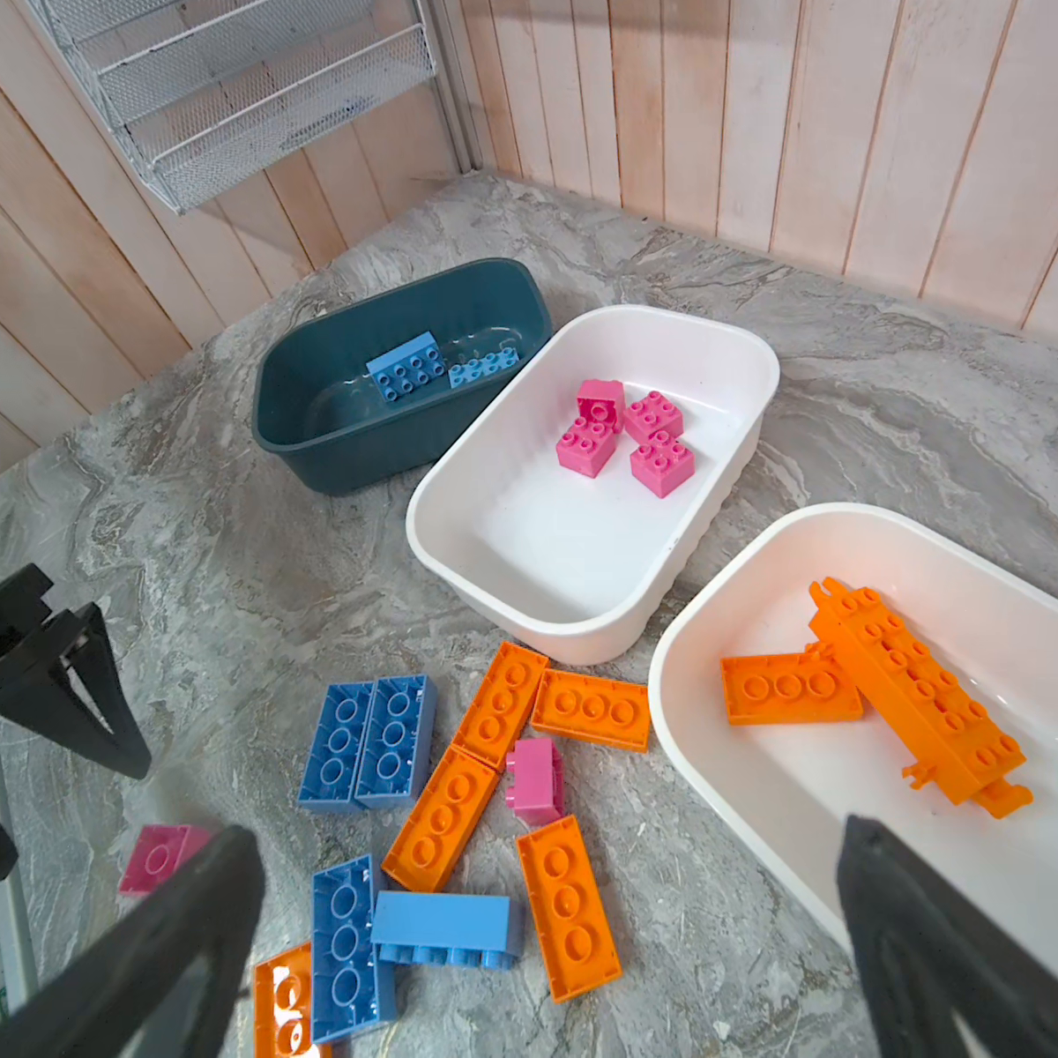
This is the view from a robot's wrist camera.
Distance between the pink lego located at (534,762) and the orange lego located at (581,957) please
=> 7.9 cm.
How wide does the hand have to open to take the orange lego located at (581,957)?
=> 3.2 cm.
please estimate depth for the white rounded plastic tub located at (558,548)
=> 40.5 cm.
Which has the lower depth value, the orange brick located at (587,707) or the orange lego located at (581,957)?
=> The orange lego.
Calculate the distance from the orange brick located at (587,707) to the white rounded plastic tub located at (558,548).
=> 11.1 cm.
